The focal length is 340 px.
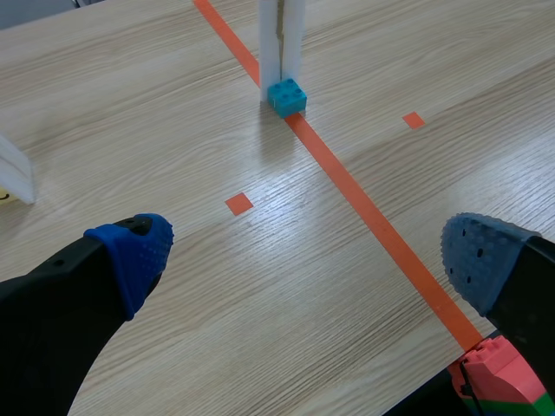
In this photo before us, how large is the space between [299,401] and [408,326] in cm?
10.3

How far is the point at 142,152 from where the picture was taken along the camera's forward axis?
0.35m

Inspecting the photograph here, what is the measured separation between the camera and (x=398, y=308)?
279mm

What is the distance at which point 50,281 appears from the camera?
0.07 meters

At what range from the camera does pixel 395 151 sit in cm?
34.8

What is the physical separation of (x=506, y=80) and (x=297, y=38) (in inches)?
10.13

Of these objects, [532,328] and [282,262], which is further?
[282,262]

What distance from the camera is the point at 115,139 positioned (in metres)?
0.35

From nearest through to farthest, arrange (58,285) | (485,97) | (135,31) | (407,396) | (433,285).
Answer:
1. (58,285)
2. (407,396)
3. (433,285)
4. (485,97)
5. (135,31)

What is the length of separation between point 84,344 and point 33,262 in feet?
0.91

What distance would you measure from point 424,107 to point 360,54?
10.5 centimetres

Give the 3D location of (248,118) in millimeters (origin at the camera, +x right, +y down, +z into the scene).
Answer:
(-34, -103, 366)

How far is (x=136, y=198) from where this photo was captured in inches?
12.74

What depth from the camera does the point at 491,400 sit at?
240 mm

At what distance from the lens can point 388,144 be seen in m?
0.35

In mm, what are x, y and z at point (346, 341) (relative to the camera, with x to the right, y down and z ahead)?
(52, 100, 268)

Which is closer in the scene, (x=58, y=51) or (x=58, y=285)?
(x=58, y=285)

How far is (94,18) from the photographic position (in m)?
0.44

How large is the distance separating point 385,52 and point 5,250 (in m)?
0.45

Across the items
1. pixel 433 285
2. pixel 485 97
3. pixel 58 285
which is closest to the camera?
pixel 58 285

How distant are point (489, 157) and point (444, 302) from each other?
0.540 feet

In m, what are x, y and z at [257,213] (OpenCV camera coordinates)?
(-0.021, 0.000, 0.317)

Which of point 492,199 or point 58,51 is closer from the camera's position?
point 492,199
